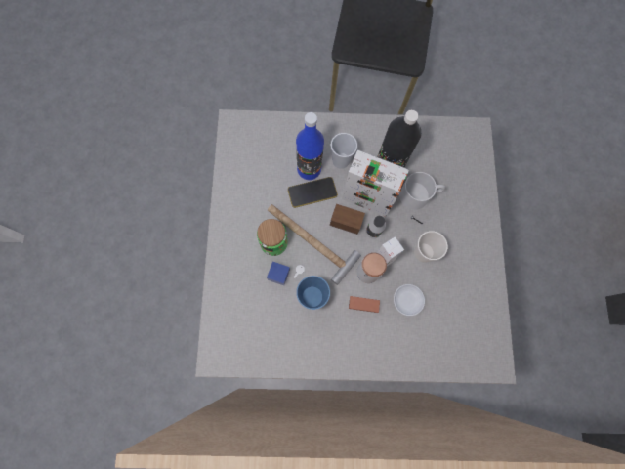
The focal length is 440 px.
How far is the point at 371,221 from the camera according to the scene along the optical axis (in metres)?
1.22

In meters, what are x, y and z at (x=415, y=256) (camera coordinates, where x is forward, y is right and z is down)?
(1.280, 0.302, 0.064)

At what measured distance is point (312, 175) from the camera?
1.31 m

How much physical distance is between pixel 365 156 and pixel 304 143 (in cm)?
16.4

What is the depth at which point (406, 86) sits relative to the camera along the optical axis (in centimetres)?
252.4

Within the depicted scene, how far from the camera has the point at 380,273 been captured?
1.14 metres

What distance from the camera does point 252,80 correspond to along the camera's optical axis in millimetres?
2514

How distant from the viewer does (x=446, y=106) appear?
249.6 centimetres

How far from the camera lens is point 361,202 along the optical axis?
1.28 m

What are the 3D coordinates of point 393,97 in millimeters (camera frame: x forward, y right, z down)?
(2504, 463, -788)

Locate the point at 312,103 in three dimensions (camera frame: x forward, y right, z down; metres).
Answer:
(2.483, 0.003, -0.748)

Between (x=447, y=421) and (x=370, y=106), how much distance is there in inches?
71.18

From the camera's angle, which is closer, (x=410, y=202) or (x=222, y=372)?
(x=222, y=372)

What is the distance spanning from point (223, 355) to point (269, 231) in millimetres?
366

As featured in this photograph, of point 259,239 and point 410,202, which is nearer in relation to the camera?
point 259,239

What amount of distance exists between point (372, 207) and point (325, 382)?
112.7 centimetres

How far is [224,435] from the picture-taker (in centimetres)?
89.9

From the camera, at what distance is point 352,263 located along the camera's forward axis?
4.096 ft

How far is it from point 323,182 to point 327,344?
1.574 feet

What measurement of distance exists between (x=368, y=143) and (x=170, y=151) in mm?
1398
